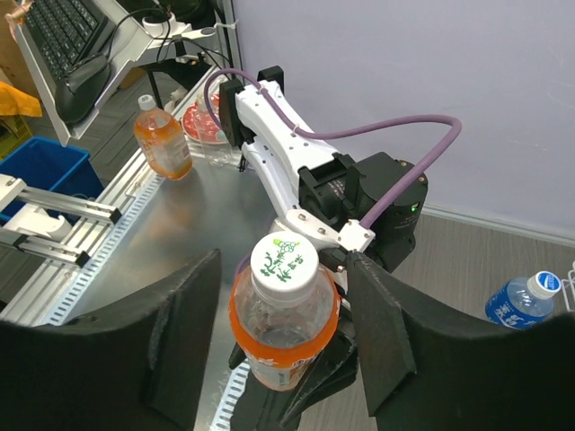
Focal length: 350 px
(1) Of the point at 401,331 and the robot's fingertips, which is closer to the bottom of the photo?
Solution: the point at 401,331
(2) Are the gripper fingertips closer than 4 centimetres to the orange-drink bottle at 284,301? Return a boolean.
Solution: true
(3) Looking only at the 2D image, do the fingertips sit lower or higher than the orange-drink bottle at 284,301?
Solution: higher
